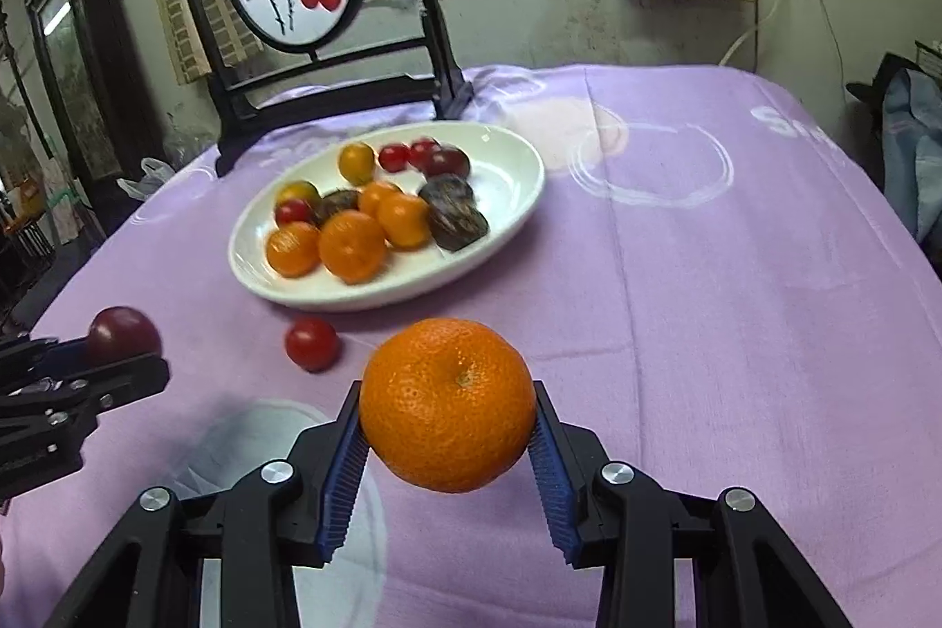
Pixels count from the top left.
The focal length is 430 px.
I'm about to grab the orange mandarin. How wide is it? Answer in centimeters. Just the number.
4.4

